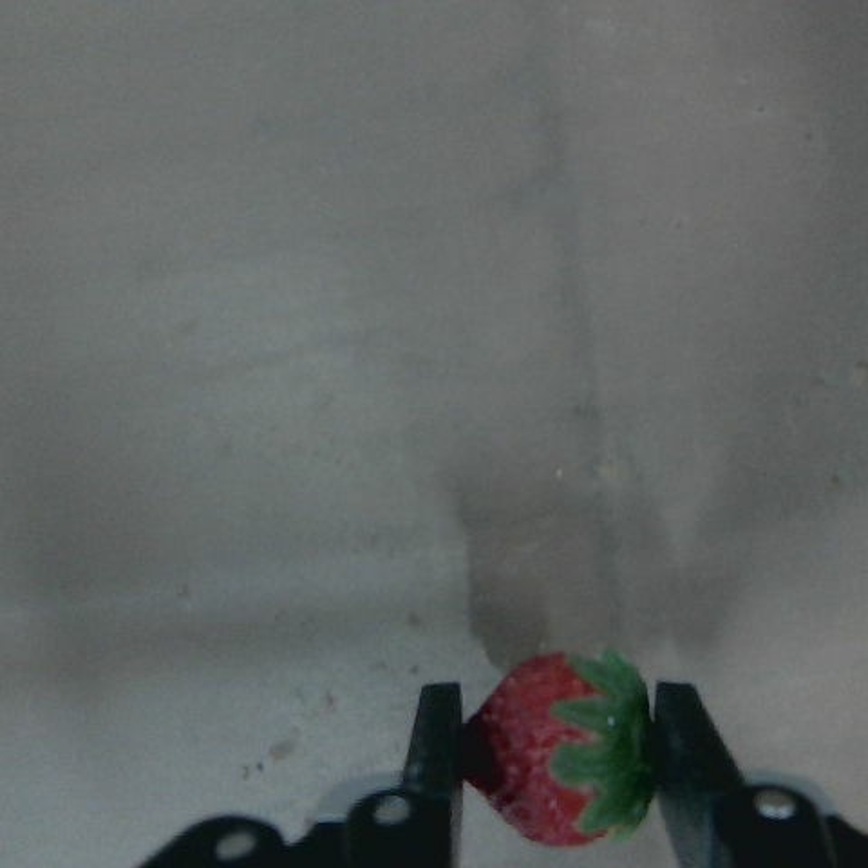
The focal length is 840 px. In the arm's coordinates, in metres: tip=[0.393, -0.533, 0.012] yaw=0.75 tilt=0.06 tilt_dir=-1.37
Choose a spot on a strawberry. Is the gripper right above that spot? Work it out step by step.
Strawberry: at (537, 774)
Spot straight below the gripper: (558, 738)
Offset right in the picture: about -0.004 m
Offset up in the picture: about 0.006 m (measured in the arm's xy plane; from this camera angle, the point appears below the landing spot)
Picture right, in the arm's axes = (cos(yaw), sin(yaw)) = (cos(0.75), sin(0.75)) = (0.732, 0.682)
Picture up, in the arm's axes = (-sin(yaw), cos(yaw)) = (-0.682, 0.732)
Move = offset right * picture right + offset up * picture up = -0.004 * (0.732, 0.682) + 0.006 * (-0.682, 0.732) = (-0.007, 0.002) m
Target = tip + move = (0.393, -0.533) + (-0.007, 0.002) = (0.386, -0.531) m
Length of the move = sqrt((-0.007)^2 + 0.002^2) = 0.007 m
Lined up (within 0.02 m)? 0.007 < 0.02, so yes
